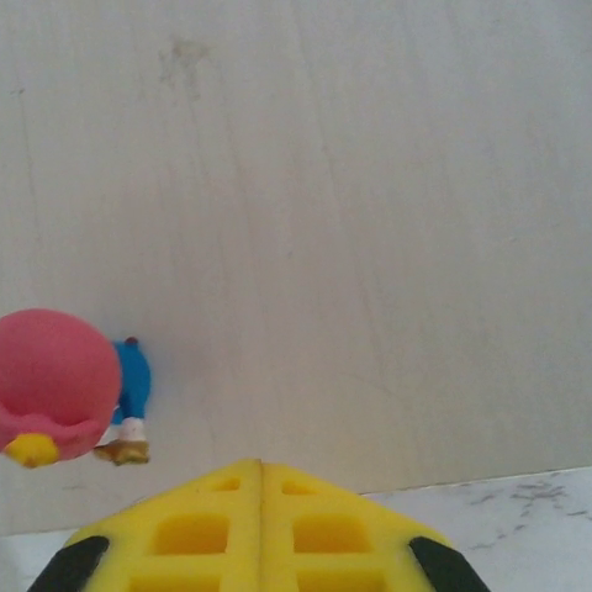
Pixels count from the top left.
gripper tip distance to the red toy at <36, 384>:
5 centimeters.
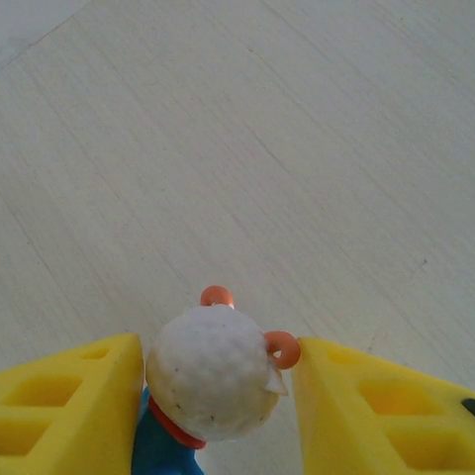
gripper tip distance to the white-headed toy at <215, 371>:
2 centimeters.
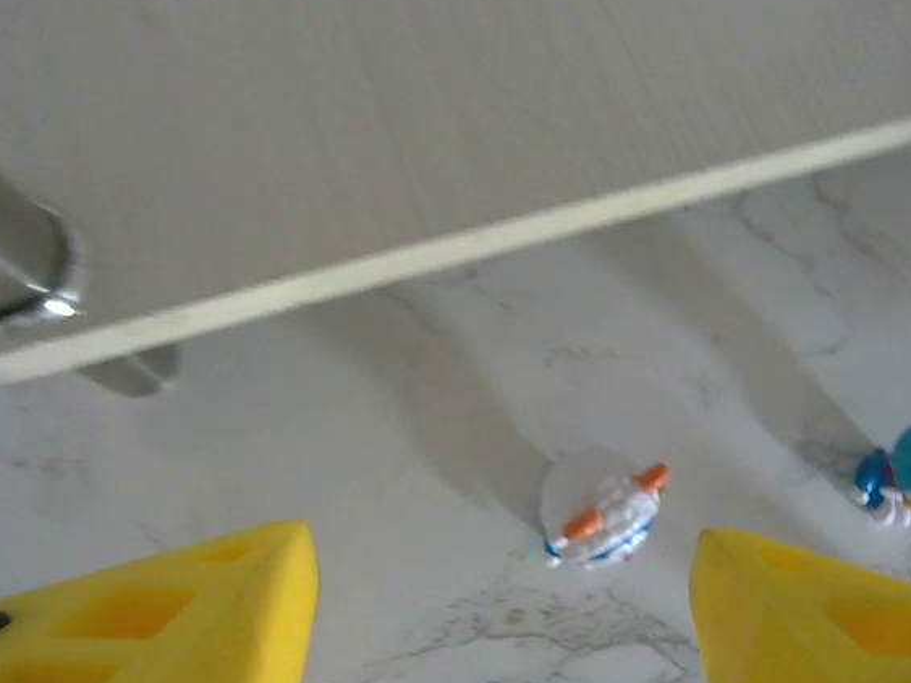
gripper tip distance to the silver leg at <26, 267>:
11 centimeters.
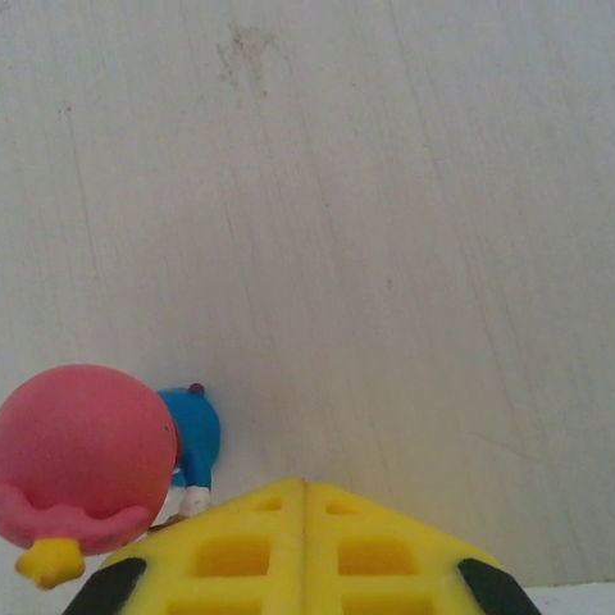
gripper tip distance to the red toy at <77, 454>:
4 centimeters.
